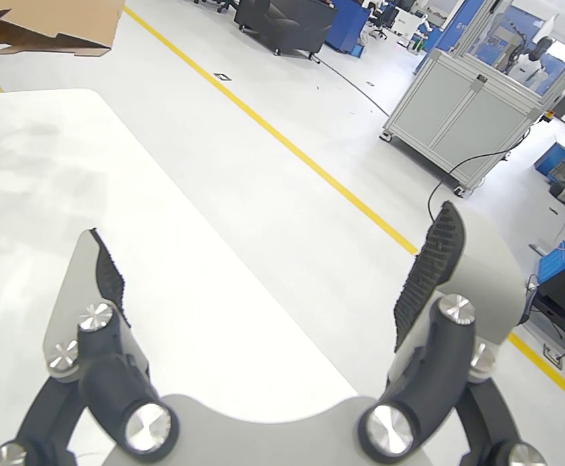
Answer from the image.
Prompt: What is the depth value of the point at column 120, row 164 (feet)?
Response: about 1.9ft

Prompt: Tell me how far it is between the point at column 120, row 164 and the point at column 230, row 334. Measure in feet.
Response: about 1.2ft

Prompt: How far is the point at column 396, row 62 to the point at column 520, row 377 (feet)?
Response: about 18.6ft

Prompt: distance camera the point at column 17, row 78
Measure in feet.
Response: about 5.2ft

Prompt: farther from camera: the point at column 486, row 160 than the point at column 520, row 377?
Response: yes

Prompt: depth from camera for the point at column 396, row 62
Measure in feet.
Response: about 18.4ft

